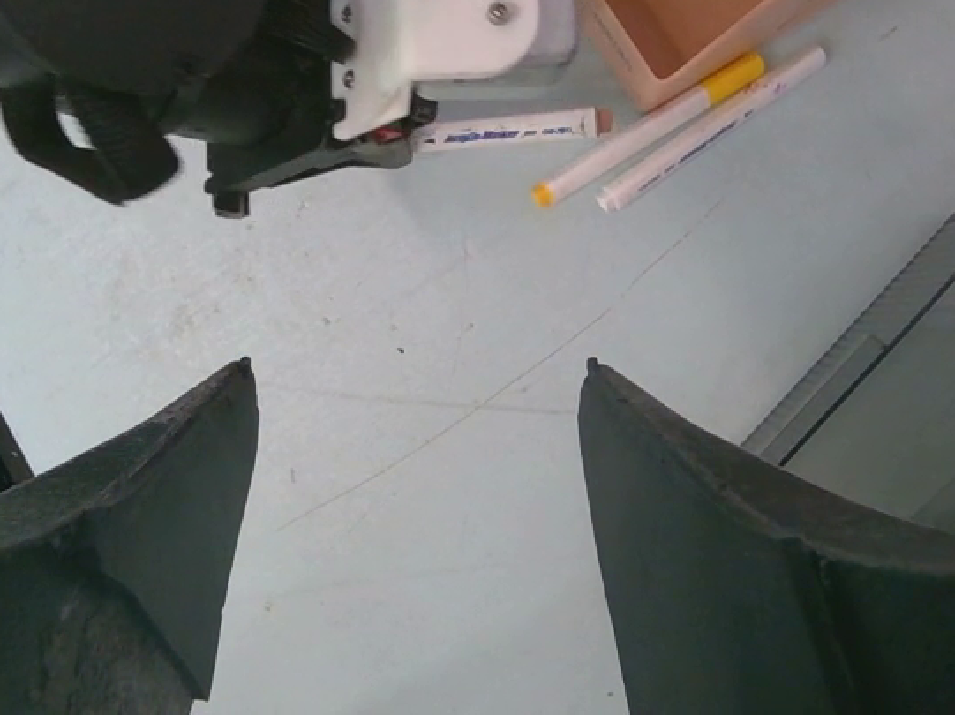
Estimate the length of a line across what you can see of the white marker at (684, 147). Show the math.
Physical size ≈ 12.6 cm
Edge pixels: (602, 206), (823, 50)
Size in pixels = √((823 − 602)² + (206 − 50)²) = 271 px
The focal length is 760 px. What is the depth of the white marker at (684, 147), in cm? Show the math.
Distance = focal length × physical size ÷ size in pixels = 760 × 12.6 ÷ 271 = 35.3 cm
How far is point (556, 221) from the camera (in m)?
0.364
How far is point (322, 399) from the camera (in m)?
0.368
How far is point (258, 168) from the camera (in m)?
0.251
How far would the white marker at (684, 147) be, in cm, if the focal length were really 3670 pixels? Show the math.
Distance = focal length × physical size ÷ size in pixels = 3670 × 12.6 ÷ 271 = 170.6 cm
